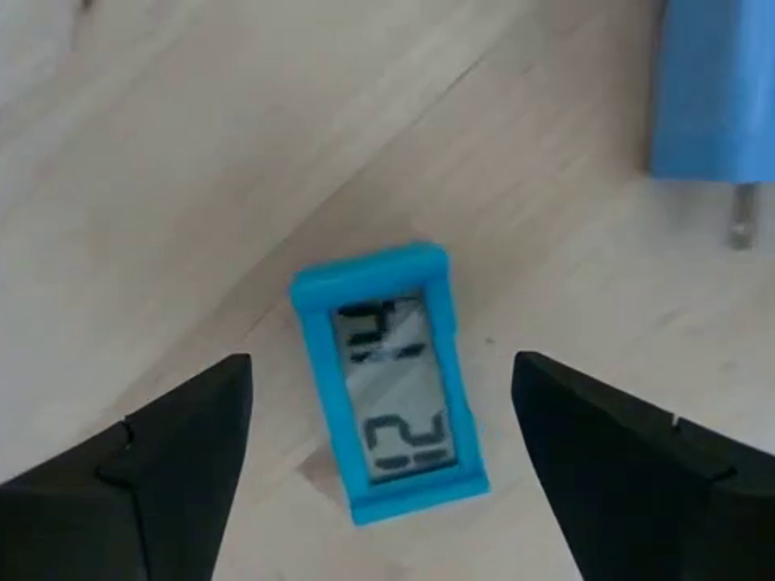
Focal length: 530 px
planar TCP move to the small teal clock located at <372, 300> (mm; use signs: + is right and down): [-3, -11]
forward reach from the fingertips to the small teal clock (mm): 14
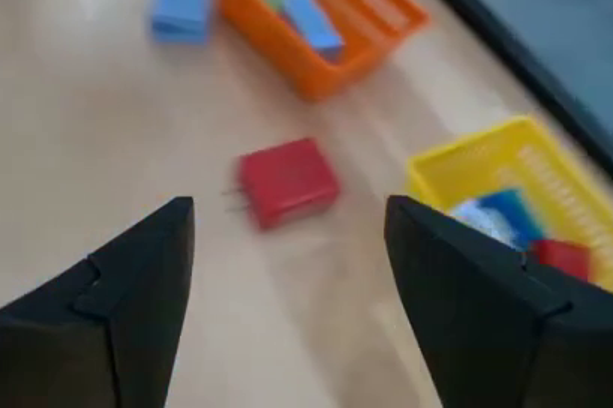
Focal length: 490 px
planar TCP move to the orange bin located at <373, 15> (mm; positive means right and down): [+94, -6]
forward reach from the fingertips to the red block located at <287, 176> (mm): 186
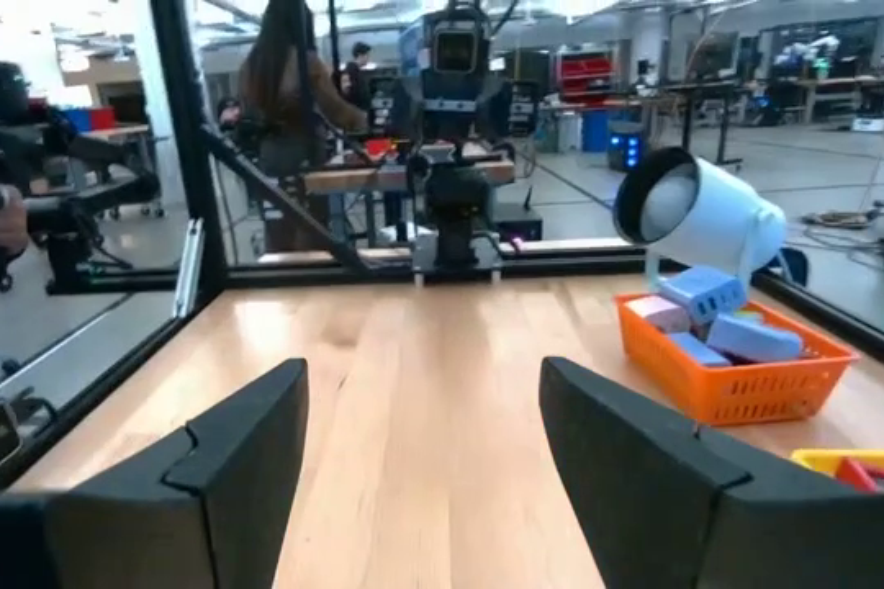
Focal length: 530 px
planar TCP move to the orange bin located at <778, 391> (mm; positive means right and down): [+276, +146]
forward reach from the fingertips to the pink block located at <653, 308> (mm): 336
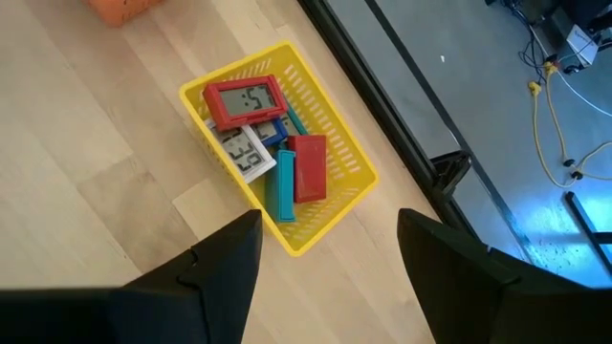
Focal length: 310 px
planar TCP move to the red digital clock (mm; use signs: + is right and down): [-58, -20]
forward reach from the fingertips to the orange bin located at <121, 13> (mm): 182
